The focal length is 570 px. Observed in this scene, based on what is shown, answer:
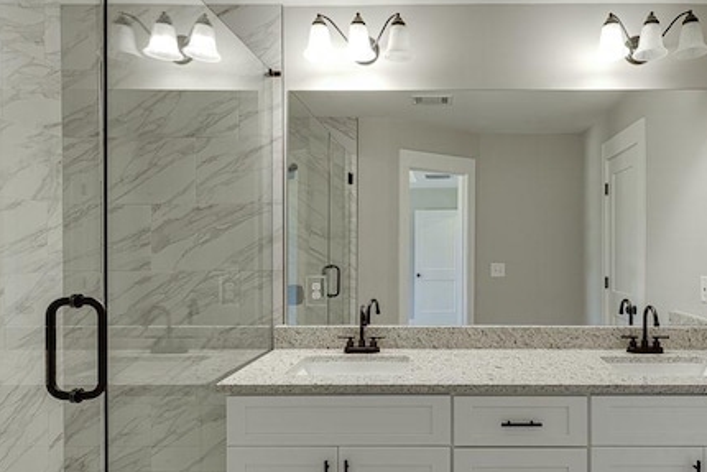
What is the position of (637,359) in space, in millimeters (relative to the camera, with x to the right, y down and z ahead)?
(1113, 484, 2106)

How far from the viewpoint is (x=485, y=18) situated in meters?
2.38

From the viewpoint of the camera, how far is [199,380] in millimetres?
1965

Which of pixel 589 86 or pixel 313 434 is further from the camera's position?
pixel 589 86

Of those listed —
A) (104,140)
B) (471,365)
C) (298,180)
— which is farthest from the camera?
(298,180)

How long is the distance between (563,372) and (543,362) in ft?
0.58

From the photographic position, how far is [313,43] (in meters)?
2.35

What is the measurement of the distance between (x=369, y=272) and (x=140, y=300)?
959mm

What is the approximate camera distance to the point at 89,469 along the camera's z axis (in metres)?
1.87

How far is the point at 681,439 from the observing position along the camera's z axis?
168 cm

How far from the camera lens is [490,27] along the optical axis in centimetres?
238

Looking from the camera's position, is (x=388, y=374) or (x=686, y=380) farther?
(x=388, y=374)

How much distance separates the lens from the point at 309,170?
97.0 inches

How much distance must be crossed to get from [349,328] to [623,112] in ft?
4.83

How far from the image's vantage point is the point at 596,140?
91.3 inches

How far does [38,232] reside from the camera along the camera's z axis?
200cm

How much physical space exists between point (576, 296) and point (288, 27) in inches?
66.0

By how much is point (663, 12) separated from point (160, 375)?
7.86ft

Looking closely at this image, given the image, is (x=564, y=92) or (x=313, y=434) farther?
(x=564, y=92)

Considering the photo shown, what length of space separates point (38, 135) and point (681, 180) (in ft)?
7.98

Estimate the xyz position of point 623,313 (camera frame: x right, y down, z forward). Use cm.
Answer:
(115, 33, 229)

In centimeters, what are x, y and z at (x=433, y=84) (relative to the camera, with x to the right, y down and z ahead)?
(34, -64, 241)

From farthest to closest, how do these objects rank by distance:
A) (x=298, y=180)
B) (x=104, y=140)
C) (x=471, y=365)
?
1. (x=298, y=180)
2. (x=471, y=365)
3. (x=104, y=140)
